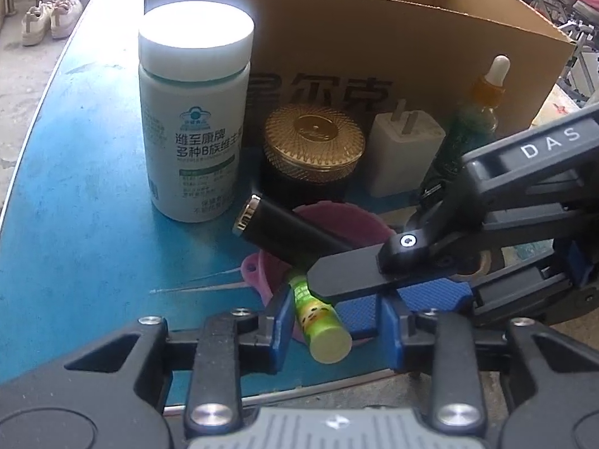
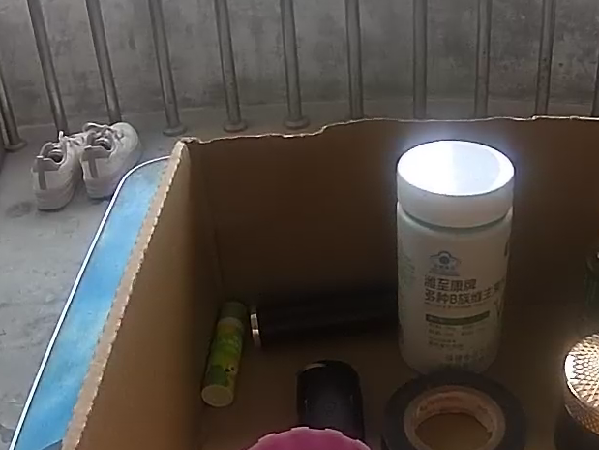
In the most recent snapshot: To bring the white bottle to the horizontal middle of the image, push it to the left.
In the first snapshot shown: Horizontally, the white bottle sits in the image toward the left.
